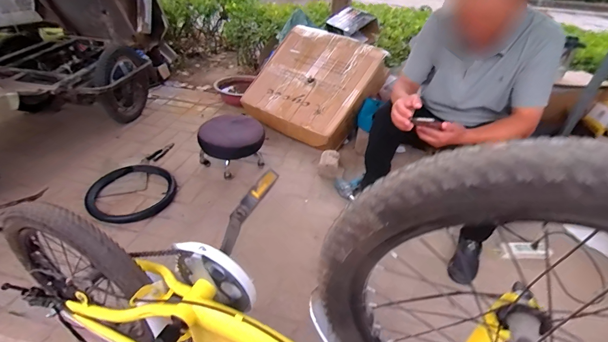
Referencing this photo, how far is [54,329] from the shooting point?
38.33 inches

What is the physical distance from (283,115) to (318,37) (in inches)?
22.50

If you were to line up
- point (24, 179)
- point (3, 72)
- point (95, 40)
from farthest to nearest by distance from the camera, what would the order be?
point (95, 40) > point (3, 72) > point (24, 179)

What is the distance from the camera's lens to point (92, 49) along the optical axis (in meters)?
2.11

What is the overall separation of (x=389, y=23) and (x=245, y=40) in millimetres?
1126

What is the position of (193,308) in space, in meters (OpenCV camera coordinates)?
(-0.173, 0.216, 0.504)

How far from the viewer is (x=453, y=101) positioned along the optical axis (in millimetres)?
1137

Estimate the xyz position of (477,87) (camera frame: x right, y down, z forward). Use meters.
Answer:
(0.576, -0.278, 1.072)

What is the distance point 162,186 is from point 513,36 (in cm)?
145.0

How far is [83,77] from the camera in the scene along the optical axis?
5.590 ft

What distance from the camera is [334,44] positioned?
197.5 cm

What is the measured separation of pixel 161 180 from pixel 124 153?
1.291ft

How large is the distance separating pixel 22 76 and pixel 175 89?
0.97 metres

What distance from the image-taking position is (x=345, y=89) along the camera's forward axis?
5.811 feet

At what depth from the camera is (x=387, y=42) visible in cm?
229.3

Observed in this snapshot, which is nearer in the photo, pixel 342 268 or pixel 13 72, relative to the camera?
pixel 342 268

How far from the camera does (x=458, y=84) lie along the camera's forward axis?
1107 millimetres

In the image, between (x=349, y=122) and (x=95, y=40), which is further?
(x=95, y=40)

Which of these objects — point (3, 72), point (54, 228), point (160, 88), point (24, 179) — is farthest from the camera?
point (160, 88)

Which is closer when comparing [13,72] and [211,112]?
[13,72]

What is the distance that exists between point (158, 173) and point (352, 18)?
5.270ft

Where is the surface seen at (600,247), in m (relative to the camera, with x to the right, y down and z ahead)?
(1.225, 0.318, 1.333)

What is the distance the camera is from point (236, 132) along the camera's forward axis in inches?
59.41
